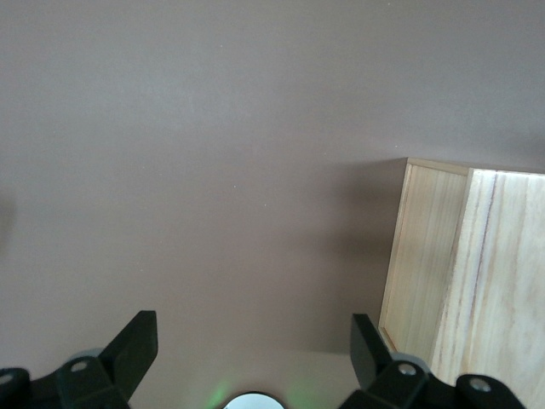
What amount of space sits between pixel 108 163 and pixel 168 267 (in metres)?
0.227

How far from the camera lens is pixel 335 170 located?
607mm

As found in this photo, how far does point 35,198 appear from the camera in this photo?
63.0 centimetres

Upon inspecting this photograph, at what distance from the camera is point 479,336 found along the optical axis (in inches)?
17.16

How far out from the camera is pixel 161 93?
58.7 centimetres

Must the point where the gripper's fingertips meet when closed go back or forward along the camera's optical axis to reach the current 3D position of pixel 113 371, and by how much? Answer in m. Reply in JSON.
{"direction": "back", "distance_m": 0.050}

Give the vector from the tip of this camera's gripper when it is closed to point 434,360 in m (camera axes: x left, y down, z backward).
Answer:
(-0.227, 0.144, -0.281)

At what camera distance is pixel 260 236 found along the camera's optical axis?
0.635m

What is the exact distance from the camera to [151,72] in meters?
0.580

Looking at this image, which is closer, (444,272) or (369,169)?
(444,272)

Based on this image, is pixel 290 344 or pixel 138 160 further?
pixel 290 344

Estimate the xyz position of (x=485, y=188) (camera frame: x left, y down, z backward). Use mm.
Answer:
(-255, -24, -396)

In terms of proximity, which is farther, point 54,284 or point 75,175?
point 54,284

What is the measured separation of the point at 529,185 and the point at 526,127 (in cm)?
26.3

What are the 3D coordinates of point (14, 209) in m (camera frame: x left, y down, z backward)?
(0.507, 0.002, -0.635)

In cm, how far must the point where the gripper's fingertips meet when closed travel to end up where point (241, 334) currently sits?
55.2

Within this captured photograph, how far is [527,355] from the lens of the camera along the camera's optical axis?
440 mm

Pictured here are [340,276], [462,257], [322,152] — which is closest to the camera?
[462,257]

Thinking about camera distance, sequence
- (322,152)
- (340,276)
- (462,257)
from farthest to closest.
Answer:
(340,276) → (322,152) → (462,257)

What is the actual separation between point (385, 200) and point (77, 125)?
584 mm

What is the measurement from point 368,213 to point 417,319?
203 millimetres

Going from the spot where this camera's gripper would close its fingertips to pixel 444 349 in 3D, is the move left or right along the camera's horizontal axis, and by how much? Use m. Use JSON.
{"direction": "right", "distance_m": 0.239}

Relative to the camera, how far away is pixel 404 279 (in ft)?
1.869

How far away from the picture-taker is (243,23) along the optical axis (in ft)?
1.841

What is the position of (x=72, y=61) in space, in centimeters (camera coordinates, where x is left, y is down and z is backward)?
(35.8, -25.9, -57.9)

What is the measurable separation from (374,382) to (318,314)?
0.572m

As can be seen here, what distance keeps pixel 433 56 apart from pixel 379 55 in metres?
0.092
